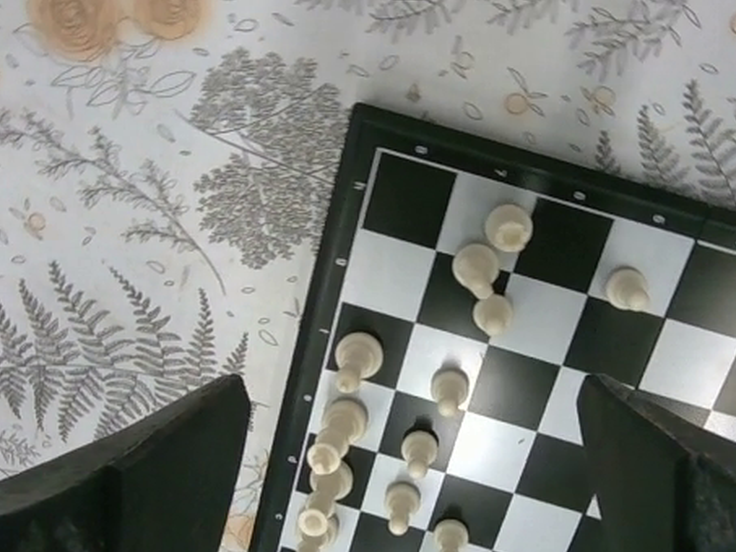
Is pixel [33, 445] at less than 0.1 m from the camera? No
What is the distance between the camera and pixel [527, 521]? Approximately 0.274 m
